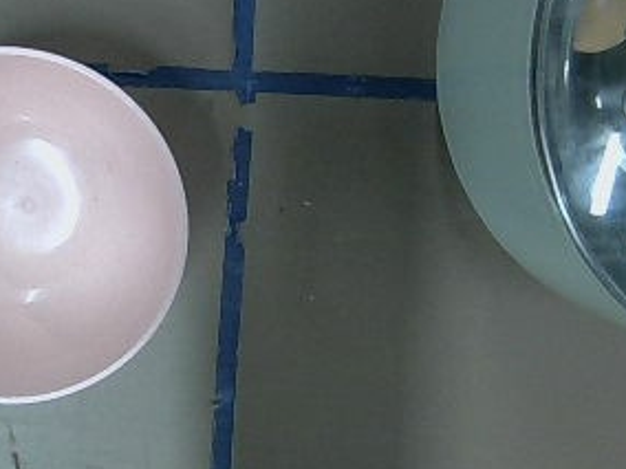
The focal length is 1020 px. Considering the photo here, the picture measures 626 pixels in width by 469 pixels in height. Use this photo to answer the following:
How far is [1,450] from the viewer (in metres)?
0.492

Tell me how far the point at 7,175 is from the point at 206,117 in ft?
0.315

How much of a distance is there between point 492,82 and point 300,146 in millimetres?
113

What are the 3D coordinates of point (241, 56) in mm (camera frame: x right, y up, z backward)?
(-33, 83, -472)

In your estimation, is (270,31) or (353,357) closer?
(270,31)

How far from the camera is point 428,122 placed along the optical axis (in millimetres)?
490

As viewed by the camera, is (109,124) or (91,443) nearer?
(109,124)

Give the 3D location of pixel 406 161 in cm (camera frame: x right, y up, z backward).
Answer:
(4.3, 3.4, -49.2)

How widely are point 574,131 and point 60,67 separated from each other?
0.193 m

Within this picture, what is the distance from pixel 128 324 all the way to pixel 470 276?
0.172 m

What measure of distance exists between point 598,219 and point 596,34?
0.089 meters

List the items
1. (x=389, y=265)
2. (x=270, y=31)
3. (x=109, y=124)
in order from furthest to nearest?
1. (x=389, y=265)
2. (x=270, y=31)
3. (x=109, y=124)

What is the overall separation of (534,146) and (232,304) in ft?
0.593

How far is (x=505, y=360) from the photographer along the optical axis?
1.704ft

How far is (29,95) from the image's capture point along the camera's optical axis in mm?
430

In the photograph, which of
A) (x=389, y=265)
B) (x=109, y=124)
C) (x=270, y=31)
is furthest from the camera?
(x=389, y=265)

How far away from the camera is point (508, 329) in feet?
1.694

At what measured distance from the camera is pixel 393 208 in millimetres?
496

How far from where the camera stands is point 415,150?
492 mm

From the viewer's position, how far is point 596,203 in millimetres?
374

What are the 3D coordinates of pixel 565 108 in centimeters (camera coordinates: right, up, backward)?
(8.5, 4.3, -36.6)

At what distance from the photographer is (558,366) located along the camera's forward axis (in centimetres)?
52.4
